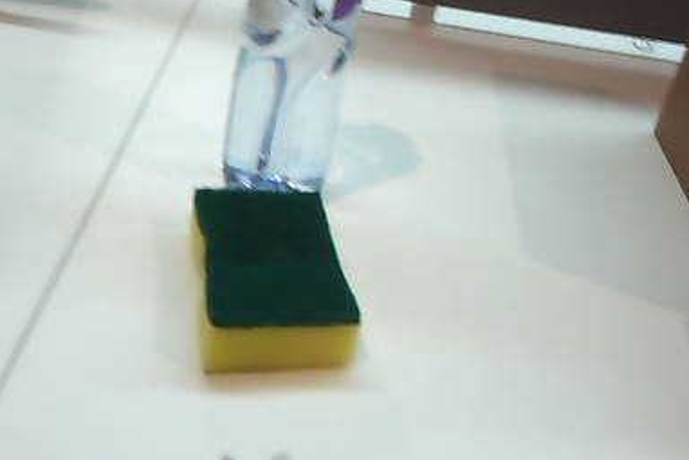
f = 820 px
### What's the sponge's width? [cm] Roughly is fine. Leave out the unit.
7

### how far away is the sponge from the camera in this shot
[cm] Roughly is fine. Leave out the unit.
36

